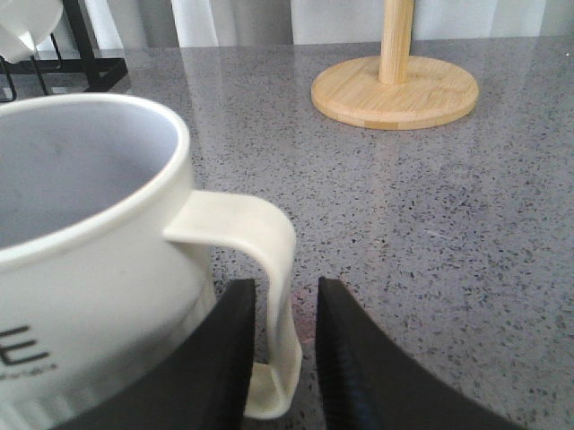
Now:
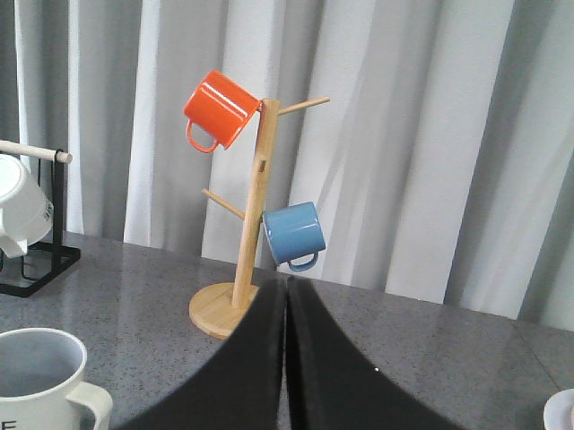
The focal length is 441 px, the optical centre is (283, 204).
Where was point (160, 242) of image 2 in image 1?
[232, 38]
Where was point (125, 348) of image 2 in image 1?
[238, 166]
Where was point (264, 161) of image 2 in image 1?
out of view
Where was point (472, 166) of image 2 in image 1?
out of view
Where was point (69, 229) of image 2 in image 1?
[103, 47]
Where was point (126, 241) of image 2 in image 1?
[183, 46]
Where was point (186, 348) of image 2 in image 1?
[337, 149]
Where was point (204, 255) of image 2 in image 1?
[299, 43]
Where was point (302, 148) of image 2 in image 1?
out of view
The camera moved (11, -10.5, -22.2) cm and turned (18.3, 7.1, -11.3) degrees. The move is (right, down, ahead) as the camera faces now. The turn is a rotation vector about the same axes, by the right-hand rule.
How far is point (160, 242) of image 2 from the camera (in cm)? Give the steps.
Same point in image 1: (232, 38)
Lens distortion: small
With the camera's turn undone = (232, 38) rotated by (-18.3, -7.1, 11.3) degrees = (200, 172)
Shift in y = 172 − 242 = -70 px
Pixels from centre = 172 − 204 = -32 px
Depth = (focal length × move down − pixels from centre × move ahead) / shift = (441 × (-10.5) − (-32) × (-22.2)) / (-70) = (-4630.5 − 710.4) / (-70) = -5340.9 / (-70) = 76.3 cm
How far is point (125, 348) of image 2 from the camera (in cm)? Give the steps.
Same point in image 1: (238, 166)
Lens distortion: small
With the camera's turn undone = (238, 166) rotated by (-18.3, -7.1, 11.3) degrees = (175, 295)
Shift in y = 295 − 348 = -53 px
Pixels from centre = 295 − 204 = 91 px
Depth = (focal length × move down − pixels from centre × move ahead) / shift = (441 × (-10.5) − 91 × (-22.2)) / (-53) = (-4630.5 − (-2020.2)) / (-53) = -2610.3 / (-53) = 49.3 cm
